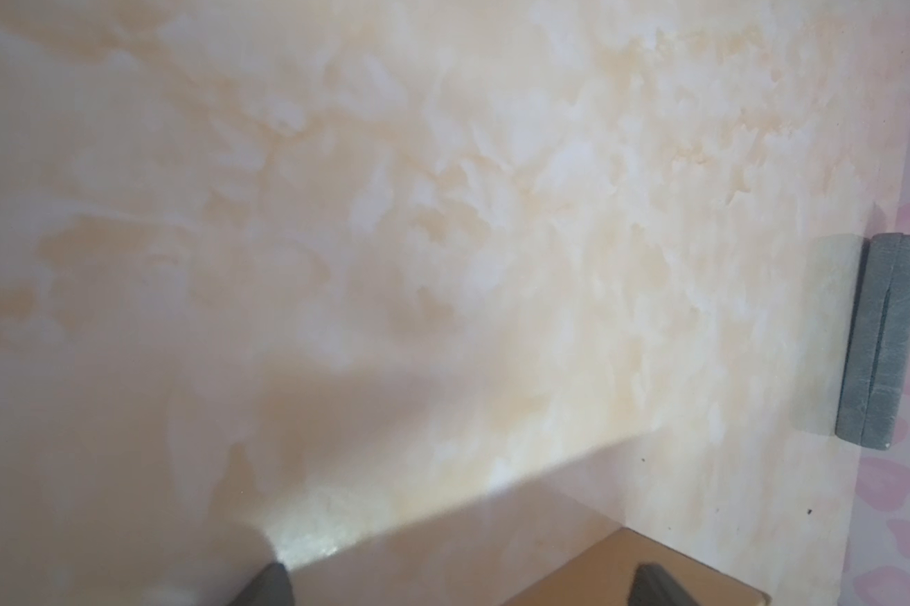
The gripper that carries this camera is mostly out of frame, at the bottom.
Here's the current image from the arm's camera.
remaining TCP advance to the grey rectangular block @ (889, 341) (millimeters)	254
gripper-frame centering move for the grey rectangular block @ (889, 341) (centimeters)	right by 34.3, down by 8.5
